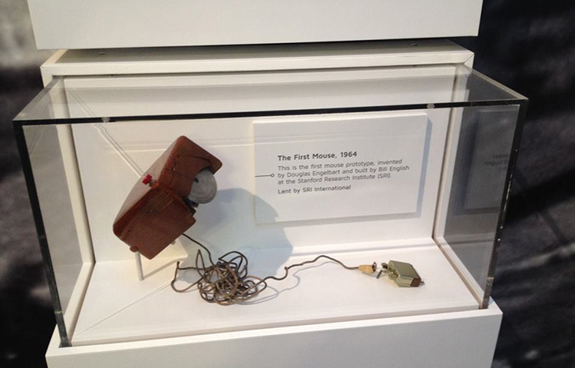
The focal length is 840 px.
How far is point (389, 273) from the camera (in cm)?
79.3
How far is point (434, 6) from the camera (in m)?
0.741
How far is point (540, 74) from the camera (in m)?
0.853
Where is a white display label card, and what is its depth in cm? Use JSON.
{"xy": [338, 167], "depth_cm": 78.5}
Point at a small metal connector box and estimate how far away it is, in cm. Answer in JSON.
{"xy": [403, 273], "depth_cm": 77.9}
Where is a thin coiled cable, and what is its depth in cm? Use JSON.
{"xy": [232, 276], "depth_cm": 77.5}
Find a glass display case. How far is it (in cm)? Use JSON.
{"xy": [275, 191], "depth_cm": 78.9}
